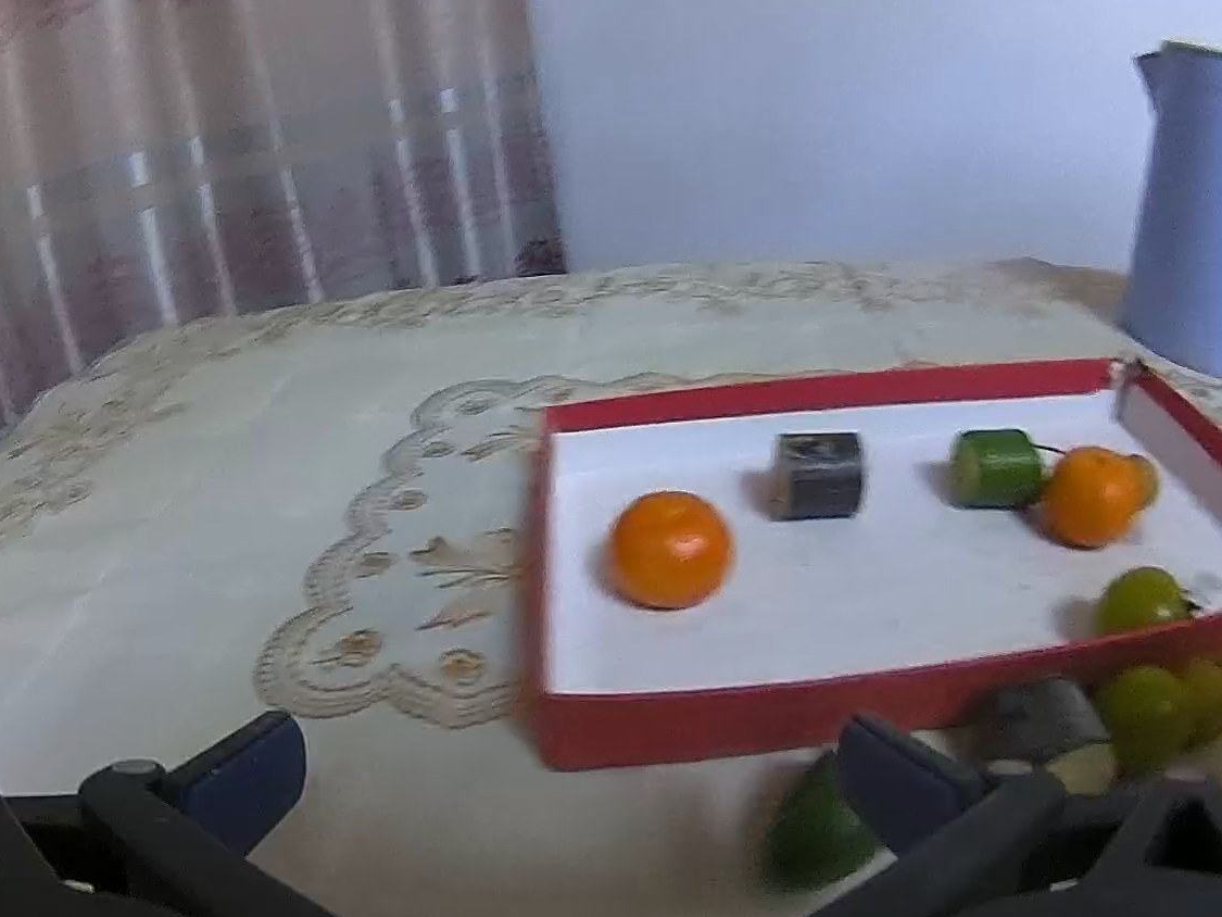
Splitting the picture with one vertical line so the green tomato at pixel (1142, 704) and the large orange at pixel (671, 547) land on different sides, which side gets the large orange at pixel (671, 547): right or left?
left

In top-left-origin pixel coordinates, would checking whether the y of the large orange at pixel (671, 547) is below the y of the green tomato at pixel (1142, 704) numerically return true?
yes

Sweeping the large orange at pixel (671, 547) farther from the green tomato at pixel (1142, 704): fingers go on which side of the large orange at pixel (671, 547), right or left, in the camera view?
right

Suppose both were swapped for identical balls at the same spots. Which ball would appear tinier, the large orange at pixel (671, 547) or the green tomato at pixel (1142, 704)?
the large orange

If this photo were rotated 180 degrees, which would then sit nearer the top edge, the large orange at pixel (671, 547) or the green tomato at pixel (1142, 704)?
the green tomato

